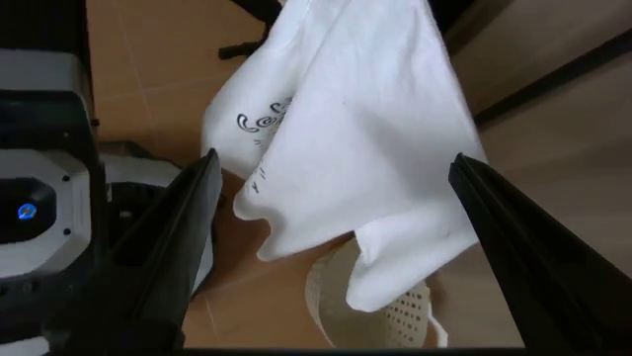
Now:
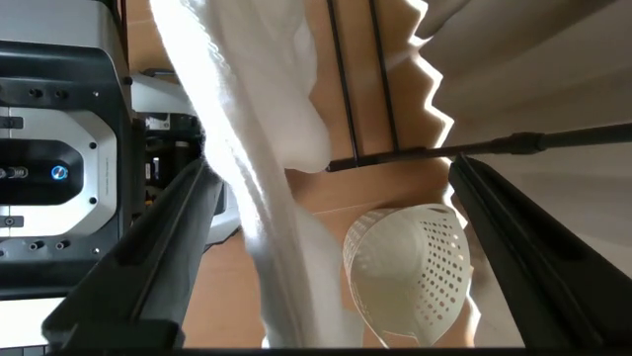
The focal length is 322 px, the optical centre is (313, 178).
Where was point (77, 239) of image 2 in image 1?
[47, 278]
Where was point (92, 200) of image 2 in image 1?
[66, 231]
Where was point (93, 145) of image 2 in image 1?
[66, 178]
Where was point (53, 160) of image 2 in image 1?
[20, 199]
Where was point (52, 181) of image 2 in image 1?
[18, 221]
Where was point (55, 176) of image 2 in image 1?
[22, 215]
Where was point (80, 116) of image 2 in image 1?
[51, 152]
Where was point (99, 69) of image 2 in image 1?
[69, 112]
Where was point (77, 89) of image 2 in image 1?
[46, 131]
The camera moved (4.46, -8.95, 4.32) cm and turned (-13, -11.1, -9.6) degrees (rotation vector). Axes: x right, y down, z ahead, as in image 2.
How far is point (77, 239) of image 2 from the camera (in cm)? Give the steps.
Same point in image 1: (47, 278)
Lens distortion: small
With the camera's turn undone = (47, 278) rotated by (13, 11.1, 9.6) degrees = (139, 161)
Parallax in y = 161 - 239 = -78 px
Pixels from centre = 161 - 178 = -17 px
Depth = (focal length * move down - pixels from centre * move ahead) / parallax = (322 * (-8.95) - (-17) * 4.32) / (-78) = (-2881.9 - (-73.44)) / (-78) = -2808.46 / (-78) = 36.0 cm
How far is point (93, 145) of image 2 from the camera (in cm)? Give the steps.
Same point in image 1: (66, 178)
Lens distortion: small
With the camera's turn undone = (66, 178) rotated by (13, 11.1, 9.6) degrees = (155, 75)
Parallax in y = 75 - 145 = -70 px
Pixels from centre = 75 - 178 = -103 px
Depth = (focal length * move down - pixels from centre * move ahead) / parallax = (322 * (-8.95) - (-103) * 4.32) / (-70) = (-2881.9 - (-444.96)) / (-70) = -2436.94 / (-70) = 34.8 cm
